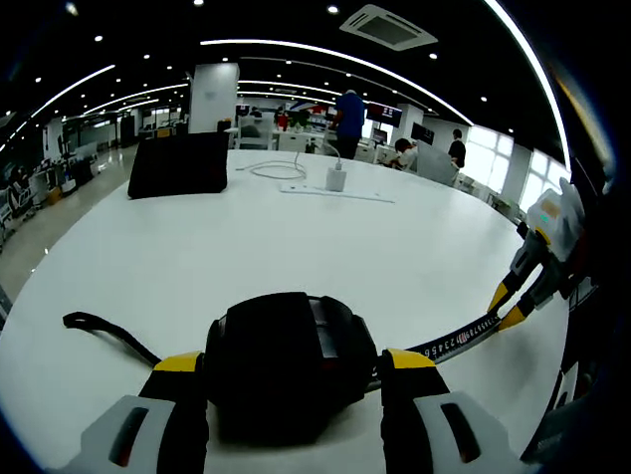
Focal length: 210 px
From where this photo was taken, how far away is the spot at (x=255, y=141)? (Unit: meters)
Looks like 2.709 meters.
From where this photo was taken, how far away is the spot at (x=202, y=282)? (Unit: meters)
Looks like 0.188 meters.
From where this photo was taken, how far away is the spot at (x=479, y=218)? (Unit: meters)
Looks like 0.708 meters.
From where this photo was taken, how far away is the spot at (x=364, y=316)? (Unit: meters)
Looks like 0.190 meters.
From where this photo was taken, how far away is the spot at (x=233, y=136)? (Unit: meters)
Looks like 2.748 meters.
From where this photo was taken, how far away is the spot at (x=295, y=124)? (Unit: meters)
Looks like 3.383 meters.
